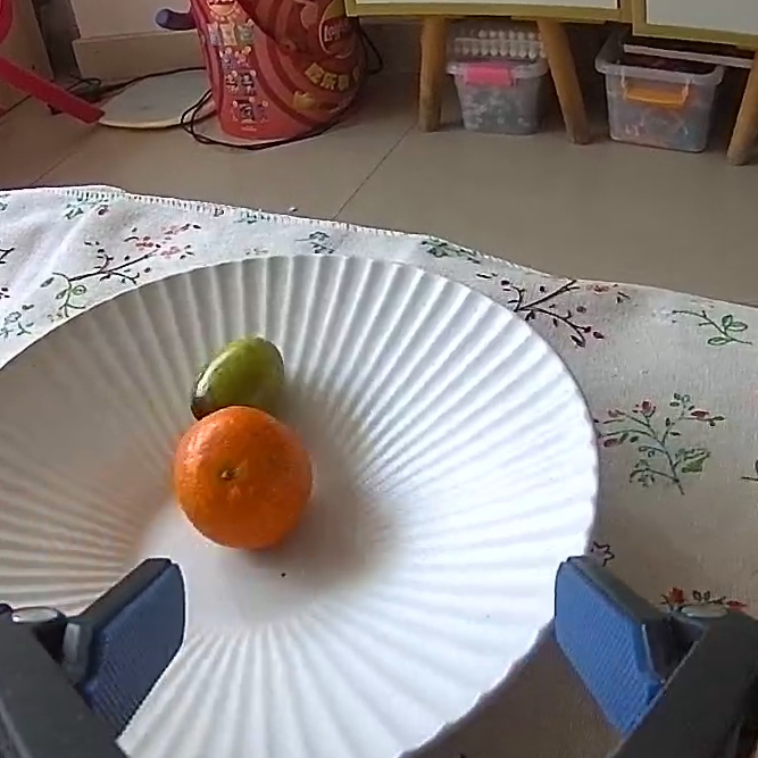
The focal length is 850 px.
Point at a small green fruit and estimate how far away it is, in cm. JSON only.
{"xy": [251, 371], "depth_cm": 28.3}
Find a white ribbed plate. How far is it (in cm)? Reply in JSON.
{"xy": [340, 648], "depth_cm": 21.7}
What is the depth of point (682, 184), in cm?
103.6
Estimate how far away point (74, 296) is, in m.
0.390
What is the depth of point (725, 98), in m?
1.043
